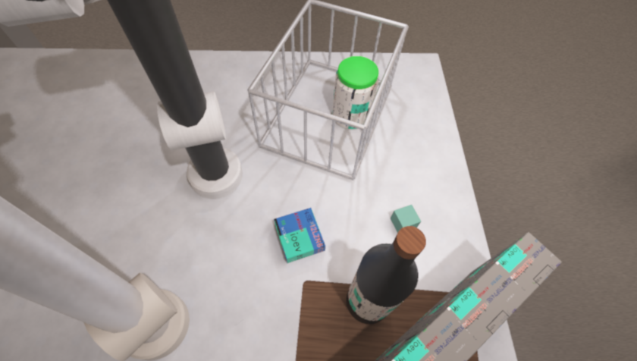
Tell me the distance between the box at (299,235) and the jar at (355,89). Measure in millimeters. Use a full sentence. distance from the box at (299,235) to the jar at (355,89) is roughly 302 mm
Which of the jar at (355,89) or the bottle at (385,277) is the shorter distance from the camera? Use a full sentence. Of the jar at (355,89) and the bottle at (385,277), nearest the camera position is the bottle.
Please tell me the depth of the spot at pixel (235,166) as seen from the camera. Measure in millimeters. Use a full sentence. Relative to the camera, the spot at pixel (235,166) sits at a depth of 714 mm.
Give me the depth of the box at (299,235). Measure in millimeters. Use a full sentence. The range from the camera to the box at (299,235) is 654 mm.
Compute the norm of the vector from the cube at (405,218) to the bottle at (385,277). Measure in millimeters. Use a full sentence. The distance of the cube at (405,218) from the bottle at (385,277) is about 259 mm.
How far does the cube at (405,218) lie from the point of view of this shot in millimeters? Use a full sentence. In this image, the depth of the cube at (405,218) is roughly 666 mm.
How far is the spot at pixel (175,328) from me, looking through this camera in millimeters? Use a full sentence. Relative to the camera, the spot at pixel (175,328) sits at a depth of 564 mm.
